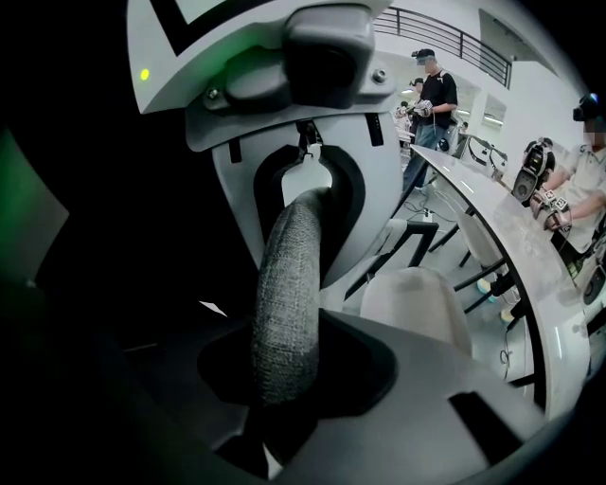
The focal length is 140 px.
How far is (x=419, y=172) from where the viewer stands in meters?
0.623
